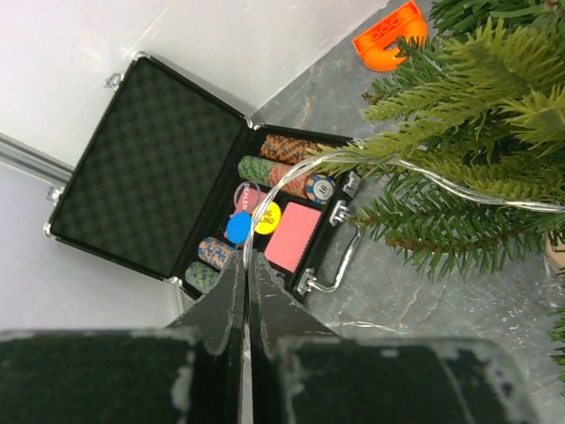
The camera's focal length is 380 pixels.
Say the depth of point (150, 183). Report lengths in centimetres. Somewhere near 57.8 centimetres.
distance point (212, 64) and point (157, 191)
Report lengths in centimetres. 22.1 centimetres or so.
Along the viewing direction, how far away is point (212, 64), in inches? Roughly 24.0 inches.
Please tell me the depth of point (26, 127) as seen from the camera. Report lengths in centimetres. Close to 57.1 centimetres.
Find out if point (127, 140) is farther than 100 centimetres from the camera No
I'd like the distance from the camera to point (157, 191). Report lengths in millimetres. The depth is 585 millimetres.
